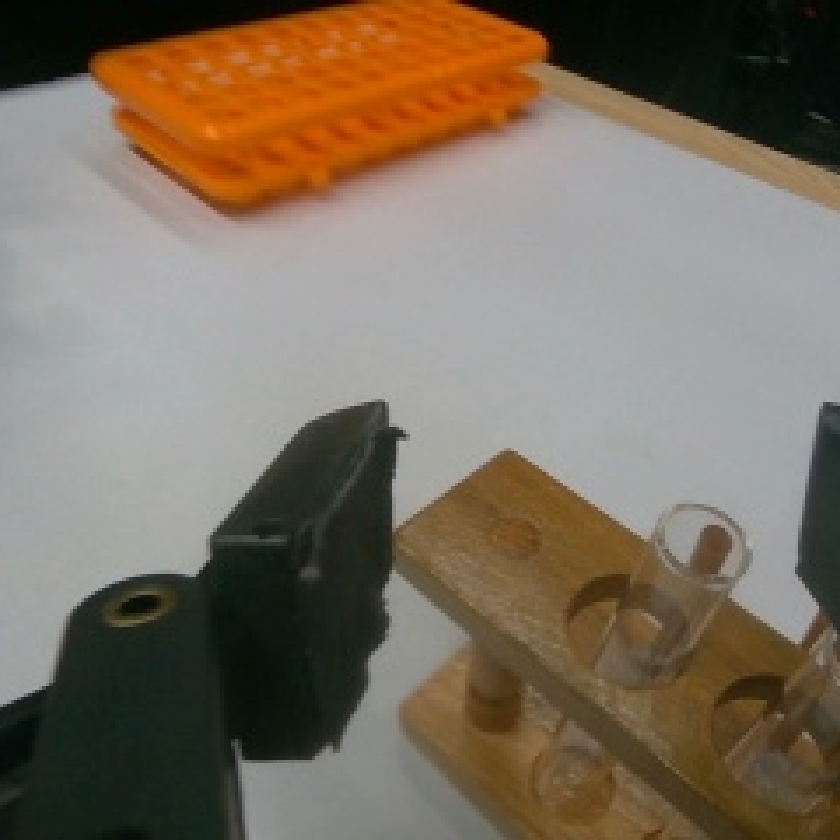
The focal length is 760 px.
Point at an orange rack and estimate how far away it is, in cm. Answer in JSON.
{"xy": [274, 103], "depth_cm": 38.2}
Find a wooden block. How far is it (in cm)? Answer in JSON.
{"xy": [512, 551], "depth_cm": 14.3}
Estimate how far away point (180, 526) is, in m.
0.245
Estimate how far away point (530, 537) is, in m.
0.146
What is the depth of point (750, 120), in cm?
183.0
